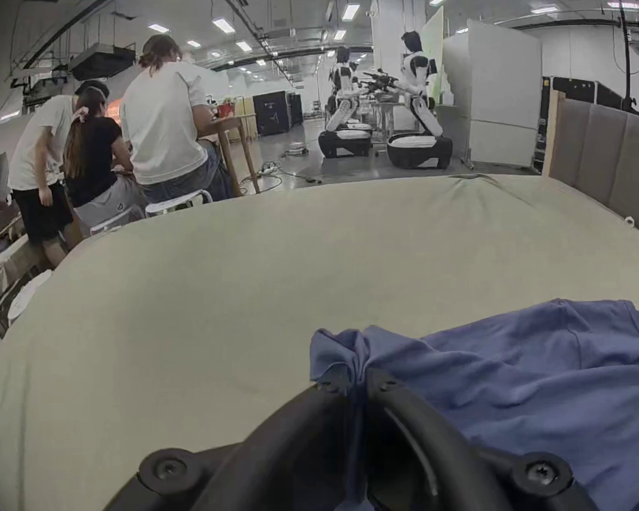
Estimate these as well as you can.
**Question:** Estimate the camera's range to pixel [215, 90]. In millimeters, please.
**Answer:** 5895

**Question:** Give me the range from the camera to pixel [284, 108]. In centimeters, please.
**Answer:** 636.2

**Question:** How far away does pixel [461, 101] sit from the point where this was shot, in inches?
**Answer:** 91.7

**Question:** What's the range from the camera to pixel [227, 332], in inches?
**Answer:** 12.3

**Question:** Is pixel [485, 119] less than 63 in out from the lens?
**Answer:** no

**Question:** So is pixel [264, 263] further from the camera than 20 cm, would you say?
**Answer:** yes

